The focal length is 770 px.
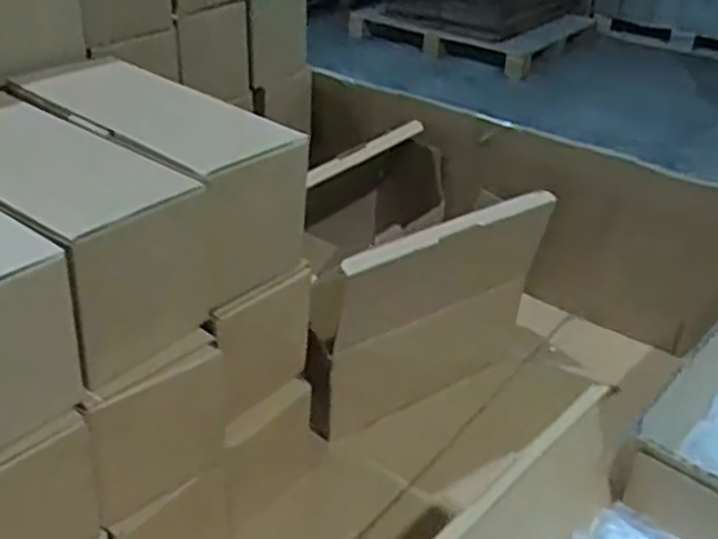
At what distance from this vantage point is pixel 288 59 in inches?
33.81

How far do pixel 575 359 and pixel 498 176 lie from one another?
20.1 centimetres

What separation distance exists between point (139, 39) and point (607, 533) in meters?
0.530

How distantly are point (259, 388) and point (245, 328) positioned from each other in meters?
0.055

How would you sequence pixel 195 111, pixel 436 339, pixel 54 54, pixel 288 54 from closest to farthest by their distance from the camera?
pixel 195 111 < pixel 54 54 < pixel 436 339 < pixel 288 54

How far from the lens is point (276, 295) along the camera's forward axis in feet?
1.728

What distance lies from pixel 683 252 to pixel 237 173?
47.1 cm

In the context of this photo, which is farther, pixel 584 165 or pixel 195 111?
pixel 584 165

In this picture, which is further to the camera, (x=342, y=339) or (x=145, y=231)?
(x=342, y=339)

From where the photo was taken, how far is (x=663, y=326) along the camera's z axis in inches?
29.55

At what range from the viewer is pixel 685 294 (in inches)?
29.05

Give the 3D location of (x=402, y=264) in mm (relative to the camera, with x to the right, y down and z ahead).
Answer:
(33, -3, 585)

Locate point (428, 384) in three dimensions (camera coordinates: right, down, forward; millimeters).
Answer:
(63, 105, 702)

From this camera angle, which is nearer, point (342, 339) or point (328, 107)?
point (342, 339)

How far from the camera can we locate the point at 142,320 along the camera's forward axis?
1.419ft

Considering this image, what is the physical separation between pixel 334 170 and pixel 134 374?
34.1 centimetres

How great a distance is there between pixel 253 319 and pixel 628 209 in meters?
0.409

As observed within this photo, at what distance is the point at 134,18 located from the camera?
647 millimetres

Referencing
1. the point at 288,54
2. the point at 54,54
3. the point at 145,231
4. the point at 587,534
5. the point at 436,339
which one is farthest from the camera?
the point at 288,54

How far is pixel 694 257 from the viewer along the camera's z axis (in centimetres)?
72.9

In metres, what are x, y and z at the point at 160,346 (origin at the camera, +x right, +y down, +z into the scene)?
(-0.118, 0.046, 0.451)

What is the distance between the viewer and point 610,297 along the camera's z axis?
0.768 metres

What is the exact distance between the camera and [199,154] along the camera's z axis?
501 millimetres
